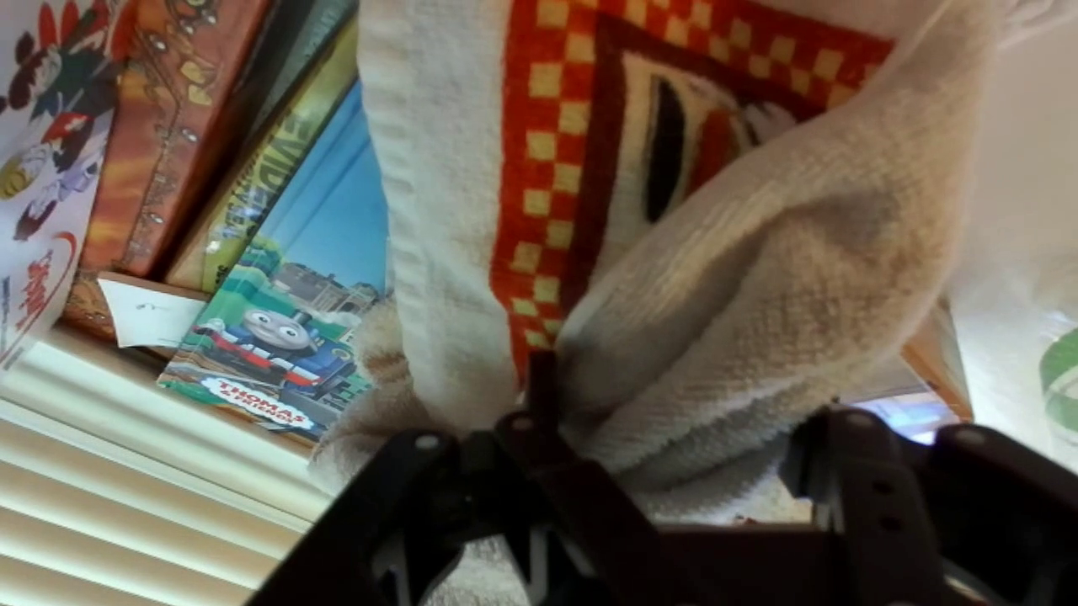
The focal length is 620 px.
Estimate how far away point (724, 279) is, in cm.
12.5
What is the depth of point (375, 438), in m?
0.211
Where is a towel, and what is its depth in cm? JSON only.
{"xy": [675, 165], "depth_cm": 13.7}
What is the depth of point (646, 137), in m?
0.135
